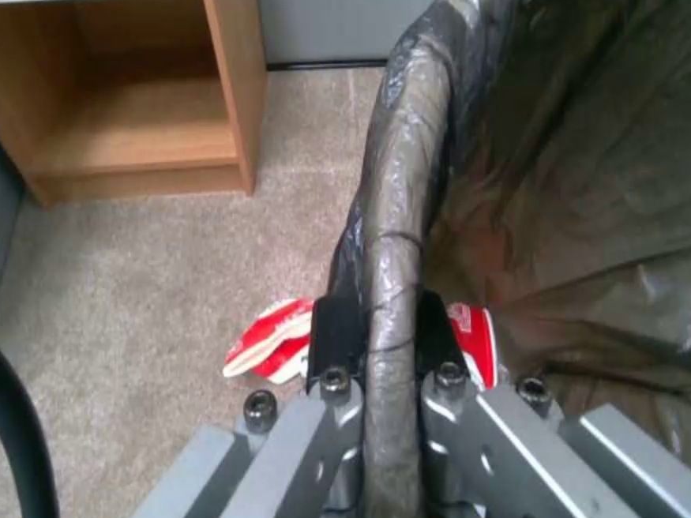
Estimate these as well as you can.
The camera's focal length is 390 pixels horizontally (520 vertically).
- farther item, the point at x=344, y=84 vs the point at x=291, y=223: the point at x=344, y=84
- more distant: the point at x=332, y=83 or the point at x=215, y=98: the point at x=332, y=83
- the point at x=159, y=238 z distance from camera: 675 mm
- the point at x=296, y=79/the point at x=9, y=283 closer to camera: the point at x=9, y=283
- direct distance the point at x=332, y=83–the point at x=9, y=283: 681 mm
